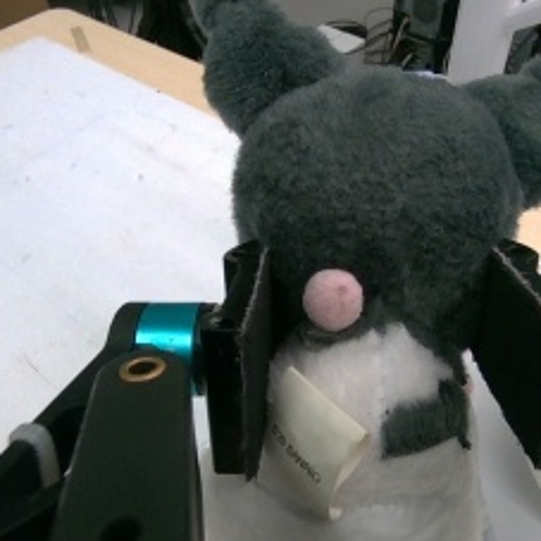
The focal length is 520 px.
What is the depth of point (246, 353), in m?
0.076
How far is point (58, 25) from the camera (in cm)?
60.5
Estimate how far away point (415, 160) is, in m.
0.084
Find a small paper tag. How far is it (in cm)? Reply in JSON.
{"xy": [313, 444], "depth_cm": 8.0}
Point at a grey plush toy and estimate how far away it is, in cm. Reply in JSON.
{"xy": [377, 213], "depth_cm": 8.3}
